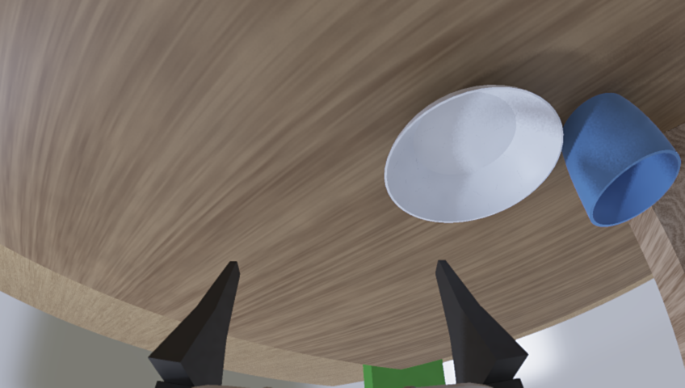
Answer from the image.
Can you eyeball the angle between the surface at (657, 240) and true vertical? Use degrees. approx. 0 degrees
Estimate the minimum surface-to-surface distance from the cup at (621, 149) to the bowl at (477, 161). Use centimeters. approx. 1.3 centimetres
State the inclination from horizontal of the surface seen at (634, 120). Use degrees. approx. 86 degrees
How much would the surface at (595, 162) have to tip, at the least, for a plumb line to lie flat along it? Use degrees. approx. 2 degrees
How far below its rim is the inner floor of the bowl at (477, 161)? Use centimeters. approx. 2.2 centimetres
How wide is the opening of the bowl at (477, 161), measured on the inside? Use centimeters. approx. 9.5 centimetres
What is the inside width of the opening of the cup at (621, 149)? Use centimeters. approx. 6.2 centimetres
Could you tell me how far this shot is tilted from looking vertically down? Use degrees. approx. 51 degrees
